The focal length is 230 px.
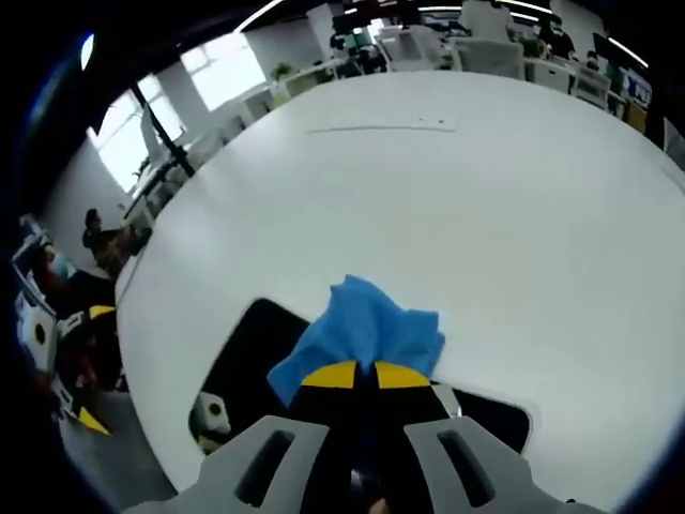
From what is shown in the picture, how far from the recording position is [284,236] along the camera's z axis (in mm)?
229

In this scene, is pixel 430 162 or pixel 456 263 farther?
pixel 430 162

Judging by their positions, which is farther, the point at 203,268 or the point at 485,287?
the point at 203,268

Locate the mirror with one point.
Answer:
(252, 359)

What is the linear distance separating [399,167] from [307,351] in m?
0.216

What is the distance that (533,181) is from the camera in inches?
6.96

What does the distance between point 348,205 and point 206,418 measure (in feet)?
0.820

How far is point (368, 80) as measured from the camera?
2.088 ft

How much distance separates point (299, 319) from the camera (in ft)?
0.528

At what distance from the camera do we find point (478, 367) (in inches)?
4.41

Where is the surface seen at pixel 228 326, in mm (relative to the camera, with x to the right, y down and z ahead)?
(-119, 60, 183)

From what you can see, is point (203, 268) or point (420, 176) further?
point (203, 268)

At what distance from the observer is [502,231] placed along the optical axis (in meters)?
0.158

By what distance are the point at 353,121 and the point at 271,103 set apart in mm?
4364

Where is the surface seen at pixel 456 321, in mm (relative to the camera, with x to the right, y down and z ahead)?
(66, 39, 133)

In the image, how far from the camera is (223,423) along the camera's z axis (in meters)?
0.124

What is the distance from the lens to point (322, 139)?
1.164ft

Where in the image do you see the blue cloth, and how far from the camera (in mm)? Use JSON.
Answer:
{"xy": [364, 327], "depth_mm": 117}

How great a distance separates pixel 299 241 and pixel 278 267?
0.033 meters
